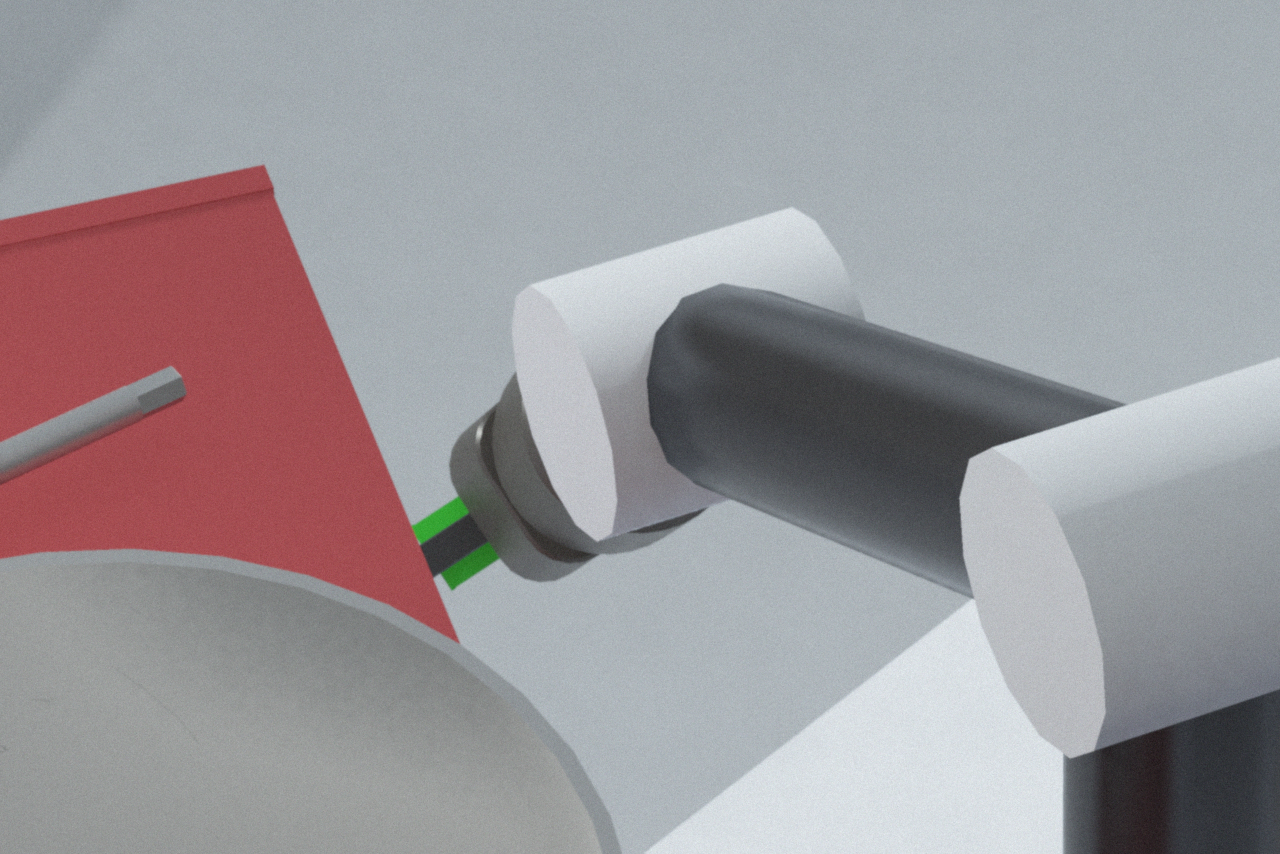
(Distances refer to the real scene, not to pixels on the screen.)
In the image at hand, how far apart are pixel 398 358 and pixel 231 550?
2056mm

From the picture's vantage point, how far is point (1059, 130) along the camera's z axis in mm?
3246

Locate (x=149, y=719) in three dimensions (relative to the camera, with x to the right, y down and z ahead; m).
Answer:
(-0.082, 0.049, 0.944)

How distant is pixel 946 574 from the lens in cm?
131.3

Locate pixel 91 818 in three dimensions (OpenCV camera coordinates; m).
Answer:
(-0.093, 0.066, 0.959)

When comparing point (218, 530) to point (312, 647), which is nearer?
point (312, 647)

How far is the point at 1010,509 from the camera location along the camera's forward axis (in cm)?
122.7

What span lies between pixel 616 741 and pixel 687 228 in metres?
0.40

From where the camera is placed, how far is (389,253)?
317.2cm

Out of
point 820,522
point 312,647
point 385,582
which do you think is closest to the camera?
point 312,647

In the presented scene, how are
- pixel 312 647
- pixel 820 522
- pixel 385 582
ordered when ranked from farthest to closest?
1. pixel 820 522
2. pixel 385 582
3. pixel 312 647

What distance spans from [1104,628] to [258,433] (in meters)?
0.21

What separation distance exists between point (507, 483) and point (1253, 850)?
388mm

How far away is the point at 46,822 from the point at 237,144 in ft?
7.53

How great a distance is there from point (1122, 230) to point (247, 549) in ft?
7.09

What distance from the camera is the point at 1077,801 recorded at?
127.4cm

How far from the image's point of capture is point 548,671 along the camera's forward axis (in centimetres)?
293.8

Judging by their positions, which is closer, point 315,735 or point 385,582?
point 315,735

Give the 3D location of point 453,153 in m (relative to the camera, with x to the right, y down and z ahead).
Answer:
(-0.106, -0.156, 3.233)

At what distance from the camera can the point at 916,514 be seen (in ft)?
4.31

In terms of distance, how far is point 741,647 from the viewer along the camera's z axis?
9.680ft

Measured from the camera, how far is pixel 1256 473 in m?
1.22
